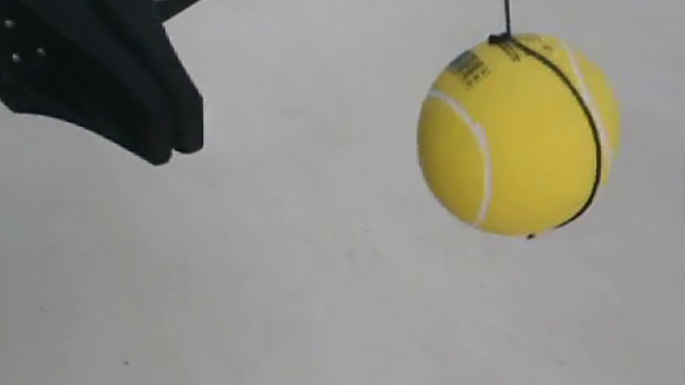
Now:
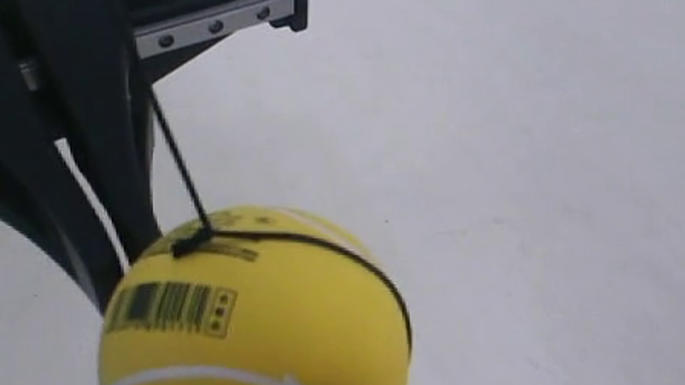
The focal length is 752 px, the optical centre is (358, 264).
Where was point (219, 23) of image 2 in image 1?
moved
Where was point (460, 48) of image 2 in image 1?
[418, 82]
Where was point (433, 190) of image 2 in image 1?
[406, 204]
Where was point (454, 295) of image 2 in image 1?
[434, 291]
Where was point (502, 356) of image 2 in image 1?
[480, 339]
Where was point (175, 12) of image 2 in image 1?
moved
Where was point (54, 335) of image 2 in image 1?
[65, 343]
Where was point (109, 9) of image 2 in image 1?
moved
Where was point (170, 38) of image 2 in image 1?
moved
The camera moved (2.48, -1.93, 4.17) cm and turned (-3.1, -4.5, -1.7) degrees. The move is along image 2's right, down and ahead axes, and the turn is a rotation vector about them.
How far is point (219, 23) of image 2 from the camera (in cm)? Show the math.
Same point in image 1: it moved, so can't triangulate
Depth ≈ 20.9 cm
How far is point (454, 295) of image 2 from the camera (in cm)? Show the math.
Same point in image 1: (434, 291)
Lens distortion: small
Corrected for the turn = (434, 291) rotated by (3.1, 4.5, 1.7) degrees = (494, 254)
Disparity in y = 254 − 295 = -41 px
Pixels from centre = 254 − 264 = -10 px
Depth = (focal length × move down − pixels from centre × move ahead) ÷ disparity = (752 × (-1.93) − (-10) × 4.17) ÷ (-41) = (-1451.36 − (-41.7)) ÷ (-41) = -1409.66 ÷ (-41) = 34.4 cm
